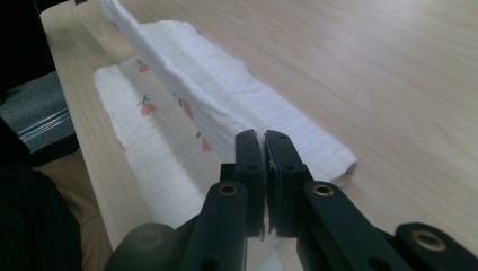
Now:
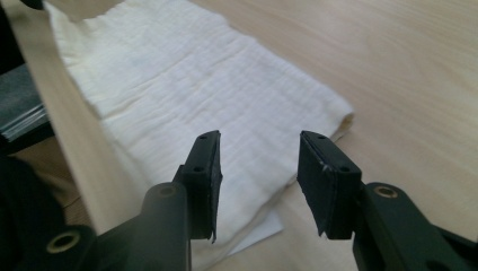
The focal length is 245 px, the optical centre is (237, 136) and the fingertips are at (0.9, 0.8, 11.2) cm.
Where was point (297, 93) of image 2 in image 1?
[305, 138]
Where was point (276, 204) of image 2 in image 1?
[278, 246]
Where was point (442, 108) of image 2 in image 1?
[437, 168]
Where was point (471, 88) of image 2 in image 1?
[464, 151]
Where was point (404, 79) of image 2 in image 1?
[403, 136]
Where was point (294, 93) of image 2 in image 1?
[303, 138]
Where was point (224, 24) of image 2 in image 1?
[244, 68]
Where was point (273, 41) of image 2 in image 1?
[286, 87]
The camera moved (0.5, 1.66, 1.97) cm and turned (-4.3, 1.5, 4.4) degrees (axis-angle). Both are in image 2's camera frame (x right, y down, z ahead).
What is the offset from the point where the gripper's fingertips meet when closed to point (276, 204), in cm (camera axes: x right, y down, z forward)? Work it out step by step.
Match in image 1: (278, 246)
Lens distortion: small
Without the rotation = (278, 246) rotated by (4.3, -1.5, -4.4) degrees = (278, 221)
Disparity in y = 221 - 204 = 17 px
Pixels from centre = 221 - 136 = 85 px
Depth = (focal length * move down - pixels from centre * move ahead) / disparity = (245 * 1.66 - 85 * 1.97) / 17 = (406.7 - 167.45) / 17 = 239.25 / 17 = 14.1 cm
Right of the camera = (x - centre x) * depth / focal length = (276 - 237) * 14.1 / 245 = 2.2 cm
Down from the camera = (y - centre y) * depth / focal length = (204 - 136) * 14.1 / 245 = 3.9 cm
From the fingertips = (right, down, depth) - fingertips = (2.2, 3.9, 14.1) - (0.9, 0.8, 11.2) = (1.3, 3.1, 2.9) cm
Would closing now pinch that exact spot? no
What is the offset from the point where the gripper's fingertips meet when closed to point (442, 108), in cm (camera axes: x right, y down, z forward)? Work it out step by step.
Match in image 1: (437, 168)
Lens distortion: small
Without the rotation = (437, 168) rotated by (4.3, -1.5, -4.4) degrees = (427, 134)
Disparity in y = 134 - 108 = 26 px
Pixels from centre = 134 - 136 = -2 px
Depth = (focal length * move down - pixels from centre * move ahead) / disparity = (245 * 1.66 - (-2) * 1.97) / 26 = (406.7 - (-3.94)) / 26 = 410.64 / 26 = 15.8 cm
Right of the camera = (x - centre x) * depth / focal length = (442 - 237) * 15.8 / 245 = 13.2 cm
Down from the camera = (y - centre y) * depth / focal length = (108 - 136) * 15.8 / 245 = -1.8 cm
From the fingertips = (right, down, depth) - fingertips = (13.2, -1.8, 15.8) - (0.9, 0.8, 11.2) = (12.3, -2.6, 4.6) cm
Would closing now pinch that exact spot? no
